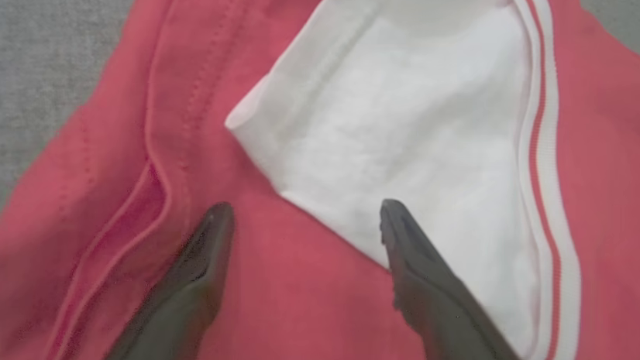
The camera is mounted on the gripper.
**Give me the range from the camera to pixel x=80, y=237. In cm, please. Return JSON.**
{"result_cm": 7.5}

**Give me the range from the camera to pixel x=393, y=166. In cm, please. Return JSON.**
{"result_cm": 11.9}

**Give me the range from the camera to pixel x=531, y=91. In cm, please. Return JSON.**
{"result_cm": 14.6}

